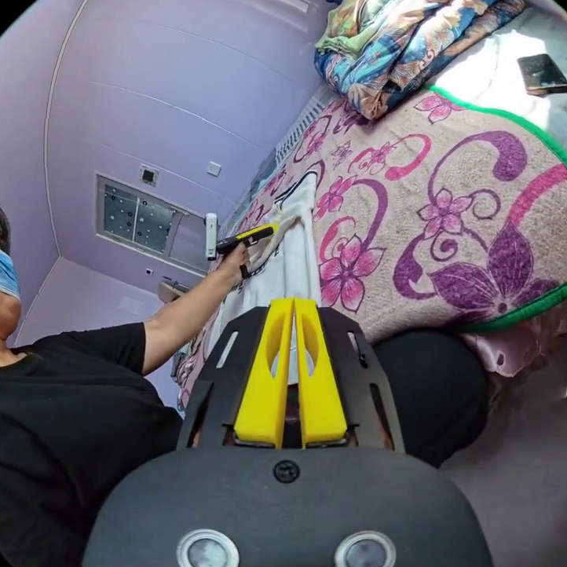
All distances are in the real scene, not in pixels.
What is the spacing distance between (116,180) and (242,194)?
118.3 cm

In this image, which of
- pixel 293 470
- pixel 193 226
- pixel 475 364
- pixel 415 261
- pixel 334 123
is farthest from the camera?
pixel 193 226

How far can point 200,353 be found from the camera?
881 mm

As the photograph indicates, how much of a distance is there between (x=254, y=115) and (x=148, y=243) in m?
1.711

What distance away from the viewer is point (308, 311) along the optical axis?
10.9 cm

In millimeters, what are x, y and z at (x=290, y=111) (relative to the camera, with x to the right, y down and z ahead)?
(37, -1138, 1228)

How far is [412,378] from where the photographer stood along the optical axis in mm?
169

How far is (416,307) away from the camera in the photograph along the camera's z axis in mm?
194

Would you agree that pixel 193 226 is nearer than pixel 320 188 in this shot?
No

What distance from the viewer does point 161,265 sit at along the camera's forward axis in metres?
2.400

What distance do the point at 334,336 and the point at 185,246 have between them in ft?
7.942

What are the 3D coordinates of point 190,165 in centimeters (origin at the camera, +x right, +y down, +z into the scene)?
(-72.7, -92.8, 153.3)

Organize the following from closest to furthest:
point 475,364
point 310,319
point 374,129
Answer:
point 310,319, point 475,364, point 374,129

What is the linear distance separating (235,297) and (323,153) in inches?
21.00

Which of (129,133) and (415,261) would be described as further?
(129,133)

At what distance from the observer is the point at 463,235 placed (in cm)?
17.5

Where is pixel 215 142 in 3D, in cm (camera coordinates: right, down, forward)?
(-49.5, -102.5, 140.6)

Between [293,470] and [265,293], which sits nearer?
[293,470]

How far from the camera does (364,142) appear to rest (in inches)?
16.79

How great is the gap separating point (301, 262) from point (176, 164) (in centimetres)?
167.3

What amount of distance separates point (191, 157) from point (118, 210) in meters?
1.029

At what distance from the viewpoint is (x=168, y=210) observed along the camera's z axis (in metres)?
1.862

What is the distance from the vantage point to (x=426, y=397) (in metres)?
0.150
